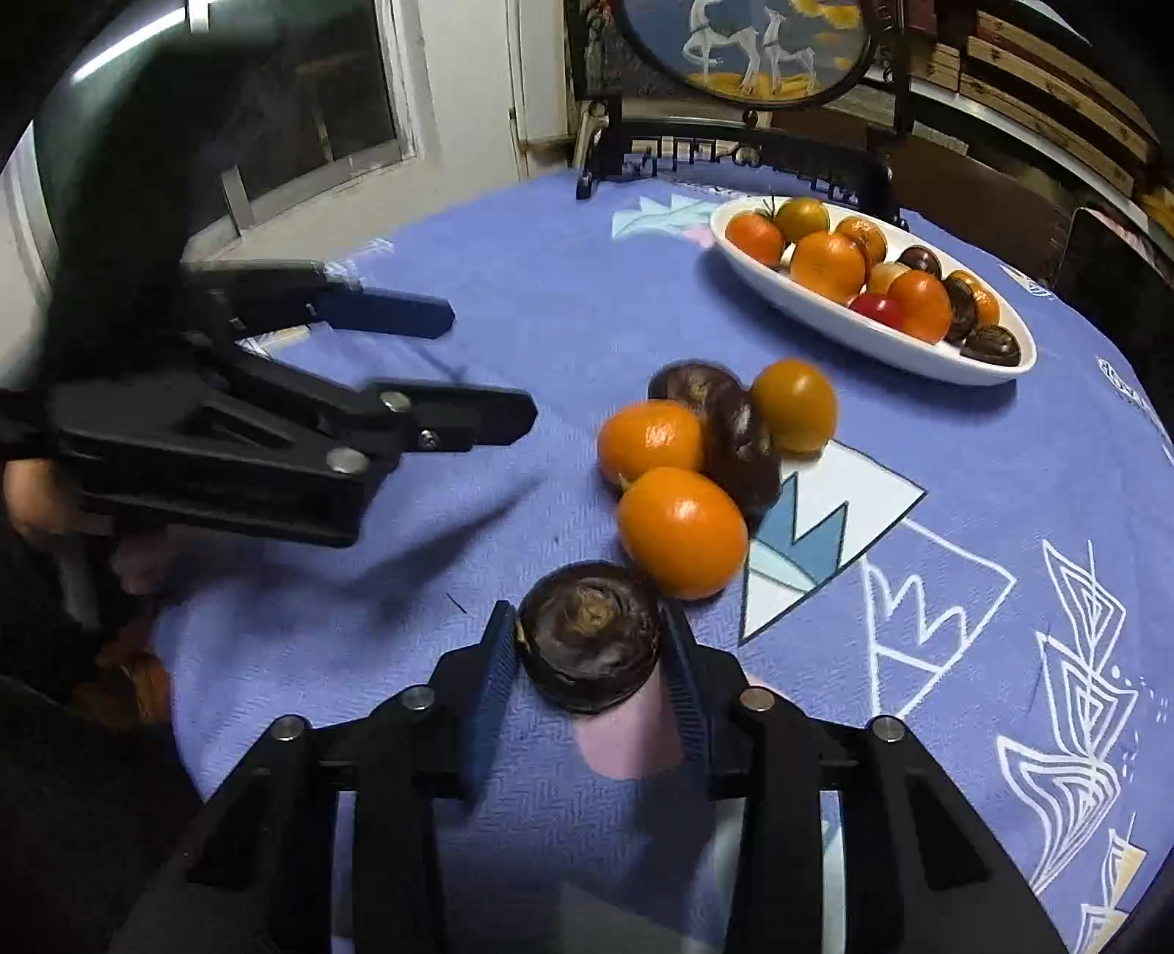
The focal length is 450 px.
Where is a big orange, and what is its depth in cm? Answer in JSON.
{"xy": [682, 528], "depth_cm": 11.8}
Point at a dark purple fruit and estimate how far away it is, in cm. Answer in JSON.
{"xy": [588, 621], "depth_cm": 11.5}
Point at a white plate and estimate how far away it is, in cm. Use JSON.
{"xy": [939, 359], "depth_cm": 16.5}
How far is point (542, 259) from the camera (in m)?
0.31
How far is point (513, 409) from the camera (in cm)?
13.0
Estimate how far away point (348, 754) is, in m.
0.06
